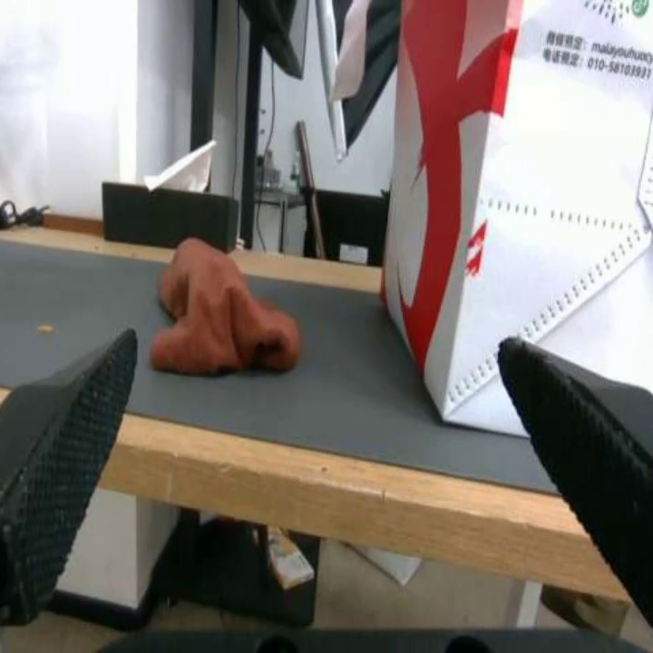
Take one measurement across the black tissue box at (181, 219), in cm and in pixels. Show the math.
Physical span: about 24.3 cm
Endpoints: (102, 211), (237, 225)
Span in pixels = sqrt((237 - 102)^2 + (225 - 211)^2) = 136 px
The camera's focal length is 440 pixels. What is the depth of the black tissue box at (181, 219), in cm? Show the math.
Distance = focal length * physical span / span in pixels = 440 * 24.3 / 136 = 78.6 cm
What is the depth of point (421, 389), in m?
0.313
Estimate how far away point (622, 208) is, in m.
0.240
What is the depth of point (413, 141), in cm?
34.8
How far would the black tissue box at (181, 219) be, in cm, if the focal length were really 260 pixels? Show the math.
Distance = focal length * physical span / span in pixels = 260 * 24.3 / 136 = 46.5 cm
